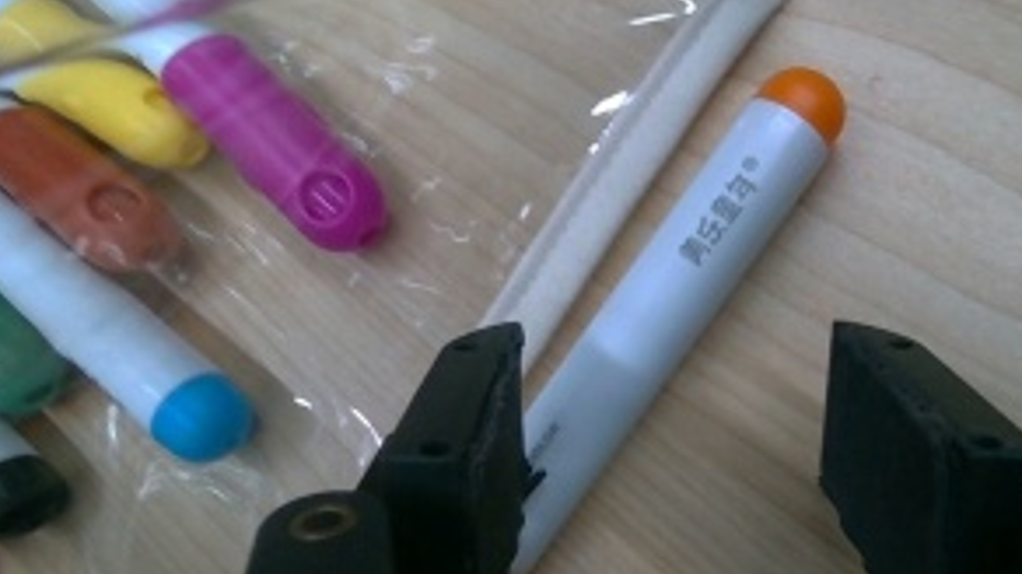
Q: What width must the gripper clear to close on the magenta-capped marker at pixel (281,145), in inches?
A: 0.6 in
